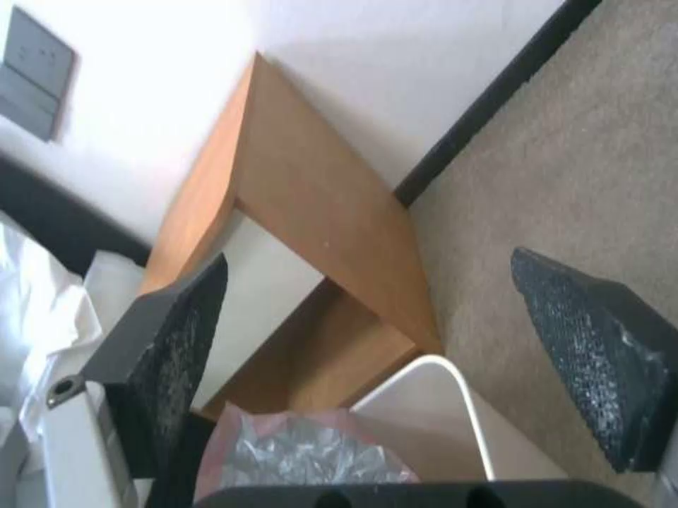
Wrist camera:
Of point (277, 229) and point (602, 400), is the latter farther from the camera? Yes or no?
No.
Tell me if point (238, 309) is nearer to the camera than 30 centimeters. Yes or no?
No.
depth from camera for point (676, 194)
45.1 centimeters.
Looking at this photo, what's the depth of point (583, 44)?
63.3 centimeters.
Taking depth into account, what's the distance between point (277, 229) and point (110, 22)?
42.6 centimeters.
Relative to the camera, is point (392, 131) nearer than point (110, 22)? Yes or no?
No.
